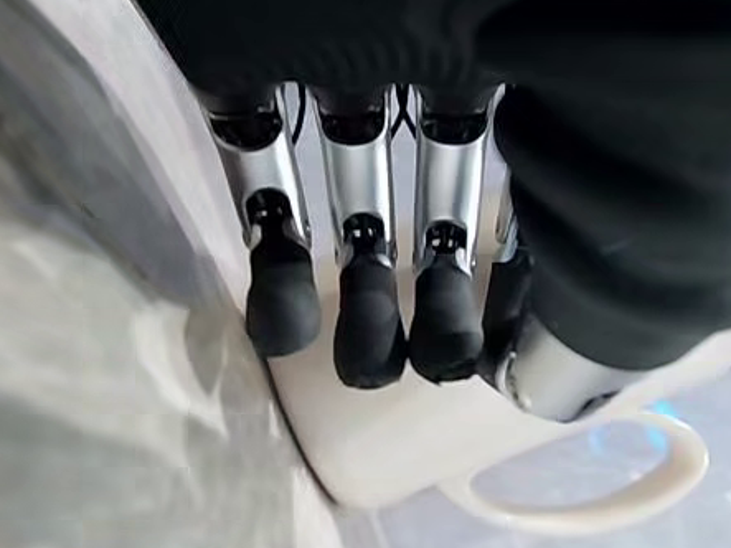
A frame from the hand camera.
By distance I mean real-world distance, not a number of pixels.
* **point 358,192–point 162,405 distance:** 0.070 metres
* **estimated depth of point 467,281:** 0.134 metres
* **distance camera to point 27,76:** 0.090 metres
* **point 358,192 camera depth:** 0.135 metres
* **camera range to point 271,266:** 0.125 metres
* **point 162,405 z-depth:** 0.091 metres
